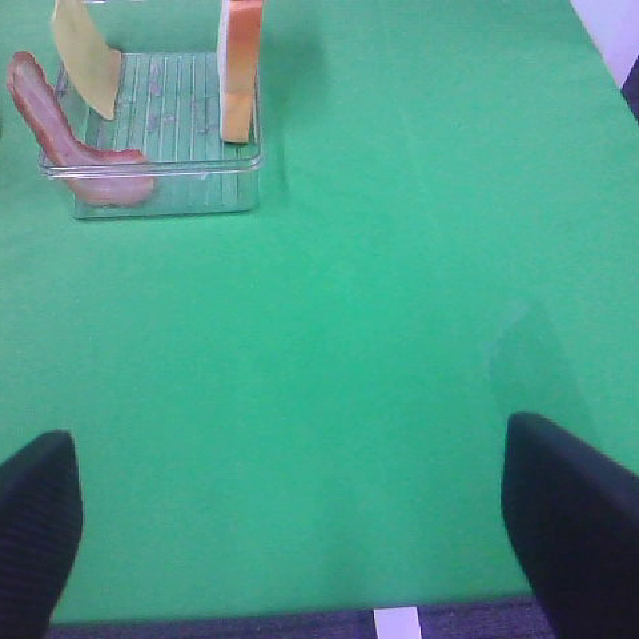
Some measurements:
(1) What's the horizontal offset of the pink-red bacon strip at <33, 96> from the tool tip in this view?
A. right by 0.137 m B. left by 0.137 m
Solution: B
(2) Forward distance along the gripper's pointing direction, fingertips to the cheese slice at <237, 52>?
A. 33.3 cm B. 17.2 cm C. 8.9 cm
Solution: A
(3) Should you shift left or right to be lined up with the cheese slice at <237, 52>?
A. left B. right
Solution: A
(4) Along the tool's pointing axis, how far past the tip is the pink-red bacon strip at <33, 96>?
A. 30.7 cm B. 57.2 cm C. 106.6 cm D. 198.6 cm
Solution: A
